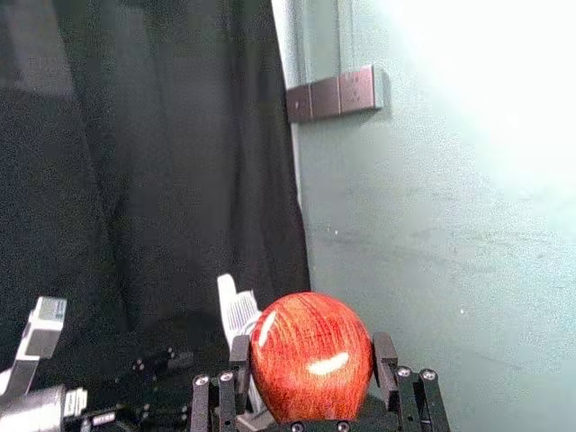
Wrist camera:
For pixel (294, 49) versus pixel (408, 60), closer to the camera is pixel (408, 60).
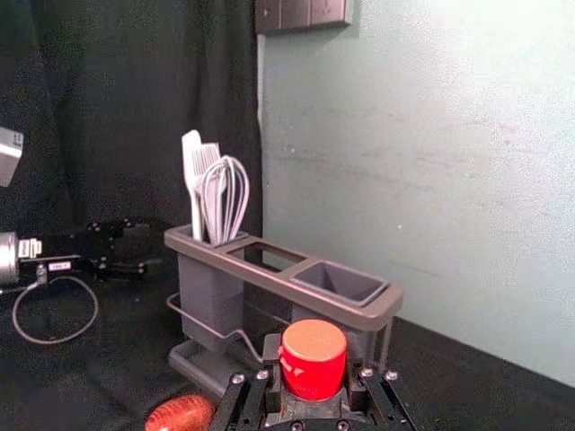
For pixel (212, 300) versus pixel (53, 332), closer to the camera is pixel (212, 300).
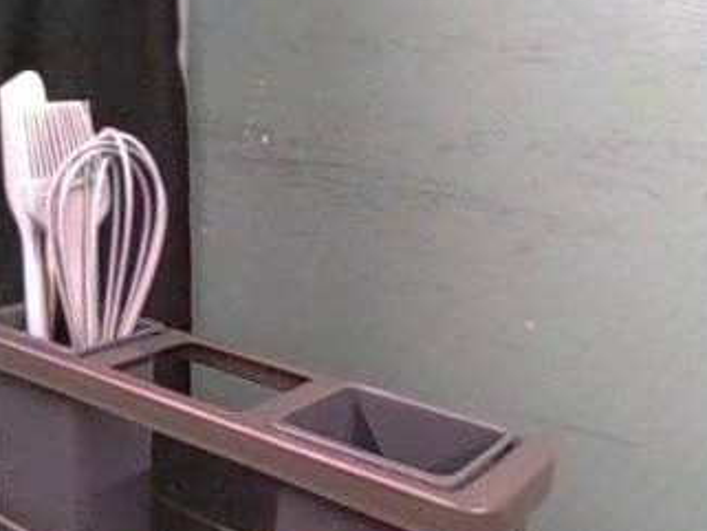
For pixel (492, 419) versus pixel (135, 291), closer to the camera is pixel (135, 291).
